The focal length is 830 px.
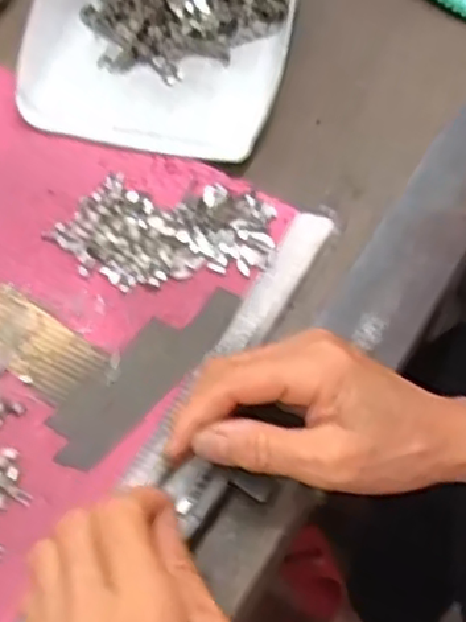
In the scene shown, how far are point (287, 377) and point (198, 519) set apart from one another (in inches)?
3.00

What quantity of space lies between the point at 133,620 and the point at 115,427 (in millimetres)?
128

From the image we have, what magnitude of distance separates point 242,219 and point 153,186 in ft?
0.184

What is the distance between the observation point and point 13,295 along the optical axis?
0.442 meters

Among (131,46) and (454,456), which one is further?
(131,46)

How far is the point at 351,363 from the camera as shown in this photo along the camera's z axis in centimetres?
35.6

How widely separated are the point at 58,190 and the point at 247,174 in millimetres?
108

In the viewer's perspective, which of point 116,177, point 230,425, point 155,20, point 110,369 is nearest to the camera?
point 230,425

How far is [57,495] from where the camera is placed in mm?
392

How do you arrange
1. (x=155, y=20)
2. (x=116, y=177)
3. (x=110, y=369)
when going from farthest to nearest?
(x=155, y=20), (x=116, y=177), (x=110, y=369)

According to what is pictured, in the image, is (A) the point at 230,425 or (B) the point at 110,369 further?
(B) the point at 110,369

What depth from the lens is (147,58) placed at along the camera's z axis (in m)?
0.518

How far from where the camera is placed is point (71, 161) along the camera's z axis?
0.484m

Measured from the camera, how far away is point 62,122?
494 millimetres

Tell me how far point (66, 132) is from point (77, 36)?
0.074 m

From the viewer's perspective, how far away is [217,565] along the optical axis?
1.270 ft

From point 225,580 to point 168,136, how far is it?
0.254 m

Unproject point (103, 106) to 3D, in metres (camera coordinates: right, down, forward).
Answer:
(-0.078, -0.122, 0.500)

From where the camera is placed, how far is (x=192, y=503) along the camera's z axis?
0.369 meters

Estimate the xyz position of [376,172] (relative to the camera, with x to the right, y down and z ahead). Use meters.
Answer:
(0.085, -0.082, 0.497)

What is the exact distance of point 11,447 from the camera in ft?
1.308

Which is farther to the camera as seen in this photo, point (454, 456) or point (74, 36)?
point (74, 36)

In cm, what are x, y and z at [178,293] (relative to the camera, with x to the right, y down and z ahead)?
(-2.9, -0.9, 44.1)
